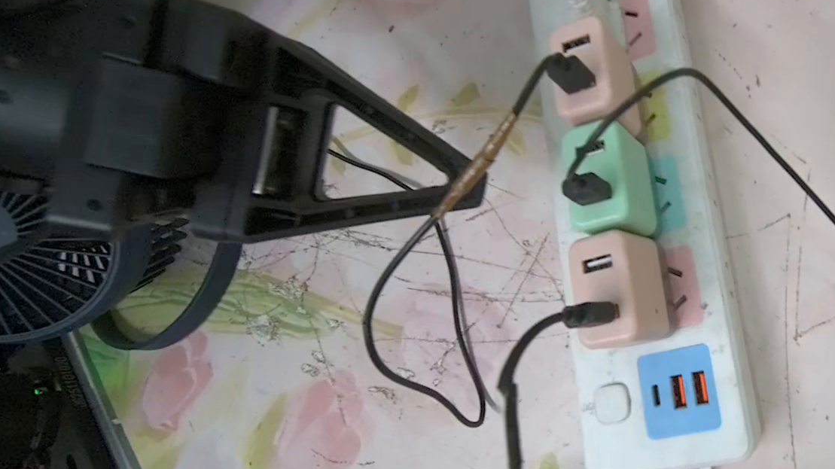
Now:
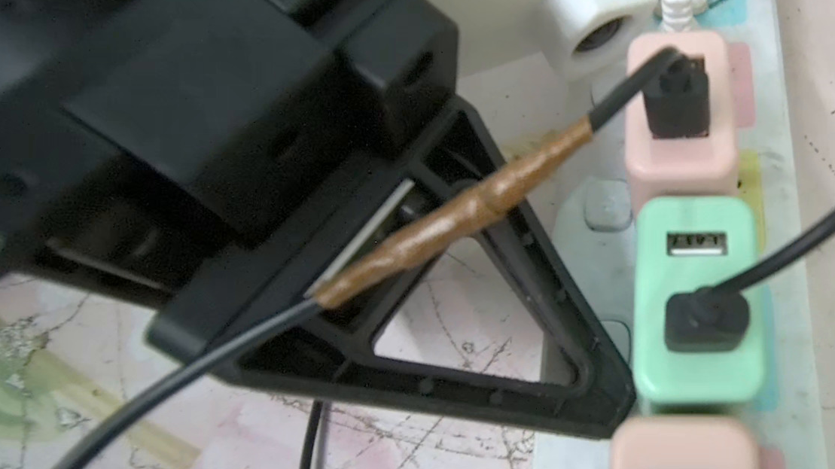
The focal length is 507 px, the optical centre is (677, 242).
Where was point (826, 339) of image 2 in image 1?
[738, 192]
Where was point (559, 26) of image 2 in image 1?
moved
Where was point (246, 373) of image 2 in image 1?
moved
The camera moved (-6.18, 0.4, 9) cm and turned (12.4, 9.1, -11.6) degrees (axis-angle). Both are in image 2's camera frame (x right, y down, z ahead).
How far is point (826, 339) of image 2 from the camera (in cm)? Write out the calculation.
Match in image 1: (738, 192)
Lens distortion: small
With the camera's turn undone = (738, 192) rotated by (-12.4, -9.1, 11.6) degrees = (655, 307)
Disparity in x = 655 - 826 = -171 px
Pixels from centre = 655 - 677 = -22 px
Depth = (focal length * move right - pixels from centre * move ahead) / disparity = (507 * (-6.18) - (-22) * 9) / (-171) = (-3133.26 - (-198)) / (-171) = -2935.26 / (-171) = 17.2 cm
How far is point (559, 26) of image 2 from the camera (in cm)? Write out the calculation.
Match in image 1: it moved, so can't triangulate
Depth by eye: about 14.7 cm
